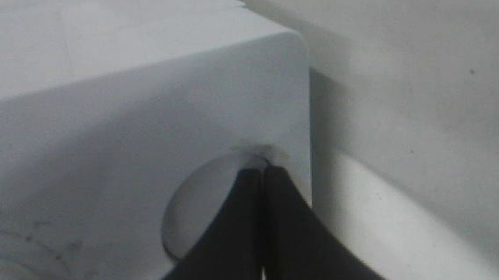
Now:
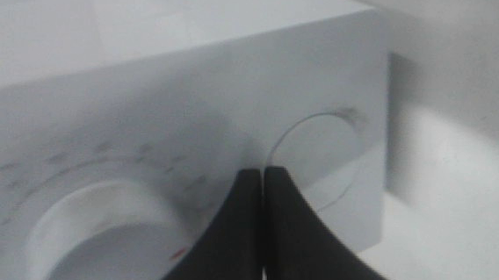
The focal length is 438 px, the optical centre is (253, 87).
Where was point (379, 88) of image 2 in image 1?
[298, 117]
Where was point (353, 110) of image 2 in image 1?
[268, 143]
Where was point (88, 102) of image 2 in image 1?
out of view
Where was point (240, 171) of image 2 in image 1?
on the gripper
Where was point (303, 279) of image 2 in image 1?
on the gripper
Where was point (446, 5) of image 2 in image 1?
[372, 24]
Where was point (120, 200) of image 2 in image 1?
out of view
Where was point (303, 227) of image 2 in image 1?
on the gripper
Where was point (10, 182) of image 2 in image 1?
out of view
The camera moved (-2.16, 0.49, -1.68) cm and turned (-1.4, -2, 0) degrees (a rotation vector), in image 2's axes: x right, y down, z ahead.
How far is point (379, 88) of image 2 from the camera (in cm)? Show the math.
In image 1: (298, 117)
Lens distortion: small
Corrected for the turn = (298, 117) rotated by (1.4, 2, 0) degrees = (313, 106)
Disparity in x = 313 - 379 = -66 px
Pixels from centre = 313 - 253 = 60 px
Depth = (focal length · move right - pixels from centre · move ahead) / disparity = (438 · (-2.16) - 60 · (-1.68)) / (-66) = (-946.08 - (-100.8)) / (-66) = -845.28 / (-66) = 12.8 cm
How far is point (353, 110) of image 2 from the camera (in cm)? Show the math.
In image 1: (268, 143)
Lens distortion: small
Corrected for the turn = (268, 143) rotated by (1.4, 2, 0) degrees = (283, 132)
Disparity in x = 283 - 353 = -70 px
Pixels from centre = 283 - 253 = 30 px
Depth = (focal length · move right - pixels from centre · move ahead) / disparity = (438 · (-2.16) - 30 · (-1.68)) / (-70) = (-946.08 - (-50.4)) / (-70) = -895.68 / (-70) = 12.8 cm
